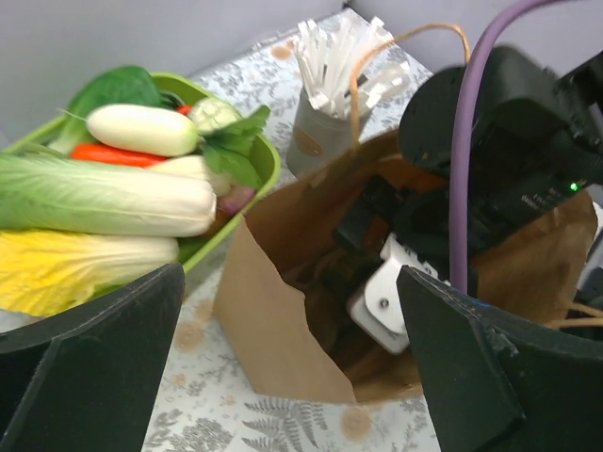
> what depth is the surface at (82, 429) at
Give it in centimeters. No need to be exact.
8 centimeters
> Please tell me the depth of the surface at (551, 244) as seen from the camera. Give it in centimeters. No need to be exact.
30 centimeters
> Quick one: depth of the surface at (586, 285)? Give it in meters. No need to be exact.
0.62 meters
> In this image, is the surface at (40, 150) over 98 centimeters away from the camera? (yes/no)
no
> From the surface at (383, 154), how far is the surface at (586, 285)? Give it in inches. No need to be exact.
22 inches
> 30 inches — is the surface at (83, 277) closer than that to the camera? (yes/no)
yes
